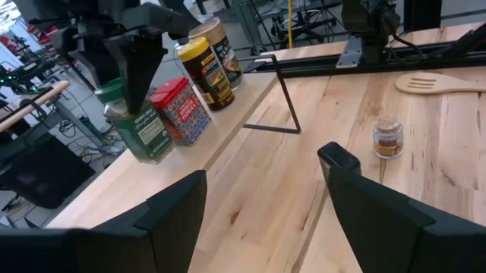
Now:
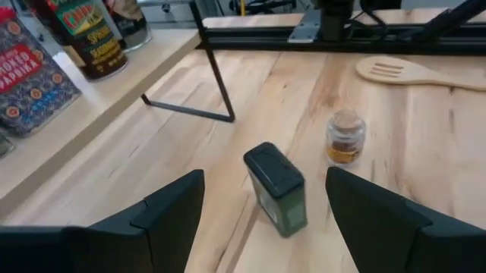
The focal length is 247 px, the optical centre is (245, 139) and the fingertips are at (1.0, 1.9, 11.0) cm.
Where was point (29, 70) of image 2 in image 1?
[192, 108]
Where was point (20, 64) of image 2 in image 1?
[189, 106]
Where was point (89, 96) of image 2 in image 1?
[214, 121]
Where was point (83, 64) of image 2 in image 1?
[212, 102]
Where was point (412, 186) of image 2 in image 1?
[445, 169]
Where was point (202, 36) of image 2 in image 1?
[279, 76]
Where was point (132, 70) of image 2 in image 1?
[239, 103]
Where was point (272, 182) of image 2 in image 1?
[339, 164]
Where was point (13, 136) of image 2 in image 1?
[184, 145]
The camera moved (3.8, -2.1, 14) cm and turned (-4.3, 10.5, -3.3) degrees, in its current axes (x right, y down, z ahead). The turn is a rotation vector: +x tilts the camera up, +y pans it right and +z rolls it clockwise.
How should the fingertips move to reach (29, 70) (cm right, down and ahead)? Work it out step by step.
Same point in image 1: (192, 108)
Lens distortion: small
With the camera's turn undone = (192, 108) rotated by (4.3, -10.5, 3.3) degrees = (144, 82)
Shift in x = 144 - 29 = 115 px
Pixels from centre = 144 - 245 = -101 px
Depth = (focal length * move right - pixels from centre * move ahead) / shift = (247 * 3.8 - (-101) * 14) / 115 = (938.6 - (-1414)) / 115 = 2352.6 / 115 = 20.5 cm
Right of the camera ≈ -18.1 cm
Down from the camera ≈ -5.8 cm
From the fingertips = (right, down, depth) - fingertips = (-18.1, -5.8, 20.5) - (1.0, 1.9, 11.0) = (-19.1, -7.7, 9.5) cm
Between the fingers? no
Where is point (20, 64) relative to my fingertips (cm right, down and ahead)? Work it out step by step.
Same point in image 1: (189, 106)
Lens distortion: small
With the camera's turn undone = (189, 106) rotated by (4.3, -10.5, 3.3) degrees = (140, 79)
Shift in x = 140 - 20 = 120 px
Pixels from centre = 140 - 245 = -105 px
Depth = (focal length * move right - pixels from centre * move ahead) / shift = (247 * 3.8 - (-105) * 14) / 120 = (938.6 - (-1470)) / 120 = 2408.6 / 120 = 20.1 cm
Right of the camera ≈ -18.6 cm
Down from the camera ≈ -6.2 cm
From the fingertips = (right, down, depth) - fingertips = (-18.6, -6.2, 20.1) - (1.0, 1.9, 11.0) = (-19.6, -8.1, 9.1) cm
Between the fingers? no
